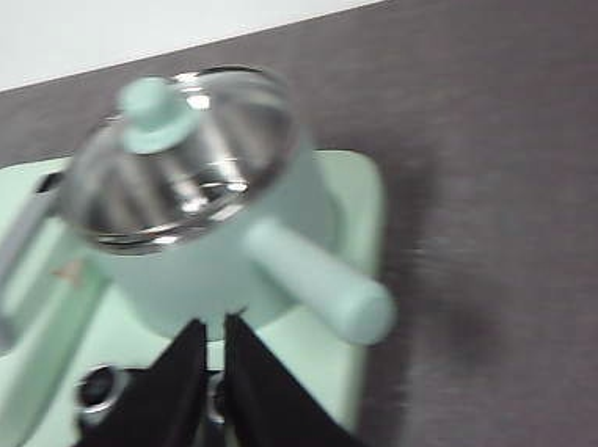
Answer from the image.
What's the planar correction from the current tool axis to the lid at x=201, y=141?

0.3 inches to the left and 2.6 inches down.

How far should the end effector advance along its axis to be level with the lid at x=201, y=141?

11.8 inches.

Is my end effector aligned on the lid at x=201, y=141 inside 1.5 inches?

No.

